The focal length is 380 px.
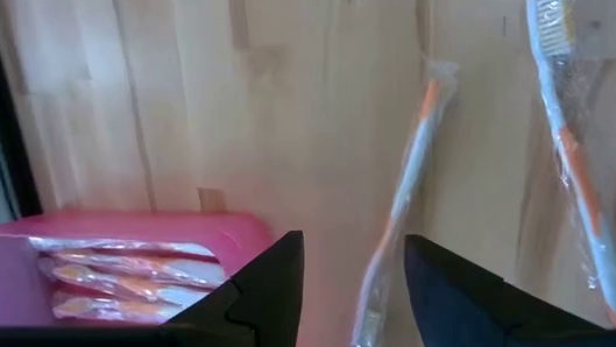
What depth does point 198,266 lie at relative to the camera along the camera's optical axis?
0.239m

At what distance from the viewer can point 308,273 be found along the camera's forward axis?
0.272m

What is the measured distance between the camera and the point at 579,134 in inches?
7.46

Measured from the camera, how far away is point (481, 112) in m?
0.204

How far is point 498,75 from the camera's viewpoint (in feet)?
0.645

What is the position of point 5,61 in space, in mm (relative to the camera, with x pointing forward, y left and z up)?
(328, 257, 95)

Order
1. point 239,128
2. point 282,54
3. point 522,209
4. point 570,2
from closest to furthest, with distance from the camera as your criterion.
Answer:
point 570,2 → point 522,209 → point 282,54 → point 239,128

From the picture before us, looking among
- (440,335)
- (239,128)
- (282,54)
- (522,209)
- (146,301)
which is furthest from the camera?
(146,301)

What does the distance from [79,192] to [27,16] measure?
14.6 cm

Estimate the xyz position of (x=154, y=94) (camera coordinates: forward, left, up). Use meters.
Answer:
(0.281, 0.113, 0.057)

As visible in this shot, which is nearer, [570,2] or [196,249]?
[570,2]

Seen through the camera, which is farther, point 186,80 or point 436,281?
point 186,80

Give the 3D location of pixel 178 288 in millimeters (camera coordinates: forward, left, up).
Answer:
(298, 102, -91)

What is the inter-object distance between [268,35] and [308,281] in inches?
6.70

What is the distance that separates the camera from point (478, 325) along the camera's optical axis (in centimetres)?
6.4

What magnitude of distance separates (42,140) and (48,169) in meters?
0.027

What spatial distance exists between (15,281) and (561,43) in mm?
436

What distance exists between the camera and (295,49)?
0.767 feet

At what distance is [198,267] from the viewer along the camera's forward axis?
239 millimetres

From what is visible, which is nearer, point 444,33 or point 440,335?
point 440,335

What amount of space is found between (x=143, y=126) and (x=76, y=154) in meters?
0.082

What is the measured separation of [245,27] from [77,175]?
0.680 feet

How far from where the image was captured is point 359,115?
0.753 ft
